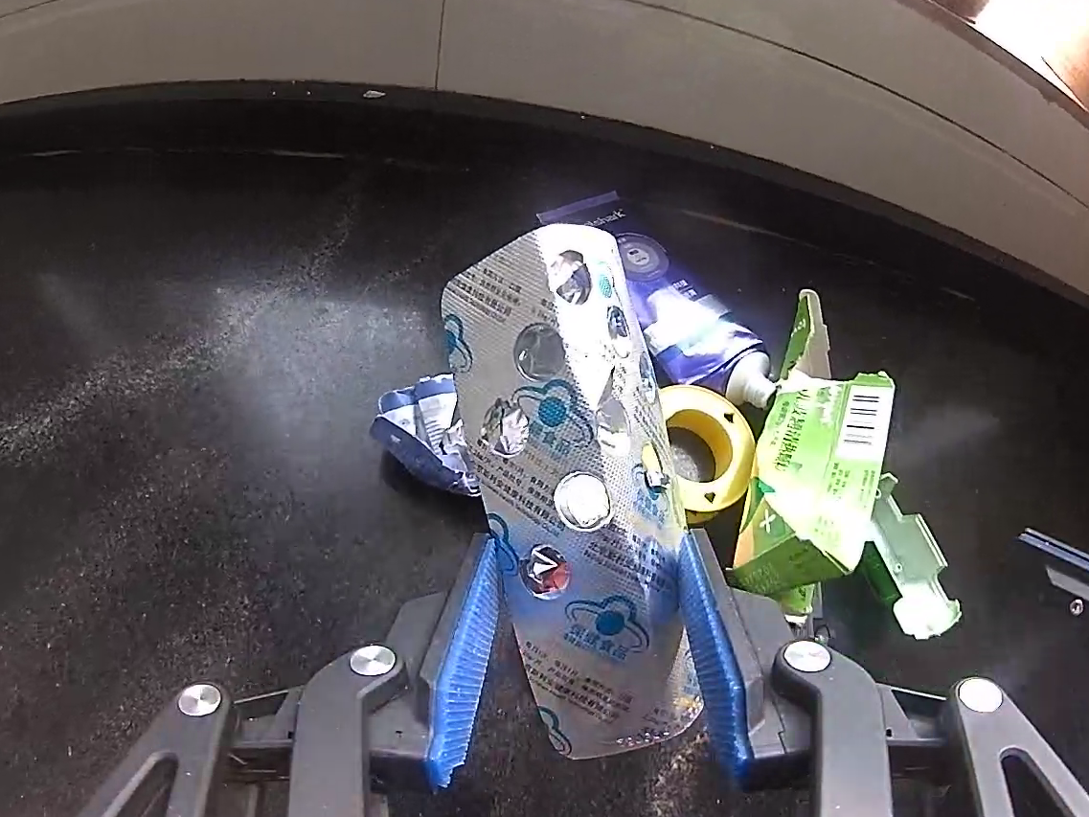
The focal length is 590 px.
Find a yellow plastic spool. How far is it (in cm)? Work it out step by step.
Location: (694, 409)
Edges: (701, 386), (723, 509)
Size in the image = √((723 - 701)² + (509 - 386)²) = 125 px
Actual size ≈ 5.4 cm
Depth = focal length × actual size / size in the image = 590 × 5.4 / 125 = 25.5 cm
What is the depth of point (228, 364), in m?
0.227
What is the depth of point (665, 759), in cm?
19.3
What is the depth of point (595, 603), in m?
0.111
